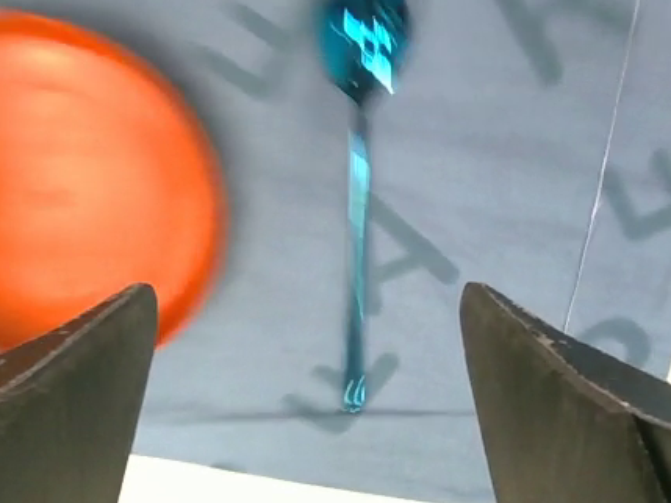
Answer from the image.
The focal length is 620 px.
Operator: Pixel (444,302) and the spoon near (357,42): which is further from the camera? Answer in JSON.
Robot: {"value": "pixel (444,302)"}
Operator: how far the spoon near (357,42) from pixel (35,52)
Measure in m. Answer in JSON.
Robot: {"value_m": 0.145}
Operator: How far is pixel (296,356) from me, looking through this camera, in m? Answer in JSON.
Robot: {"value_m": 0.313}
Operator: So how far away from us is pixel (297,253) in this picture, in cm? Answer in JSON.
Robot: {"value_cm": 29.2}
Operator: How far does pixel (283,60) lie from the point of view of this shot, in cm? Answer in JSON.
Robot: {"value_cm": 26.1}
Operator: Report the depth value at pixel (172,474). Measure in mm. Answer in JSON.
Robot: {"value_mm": 349}
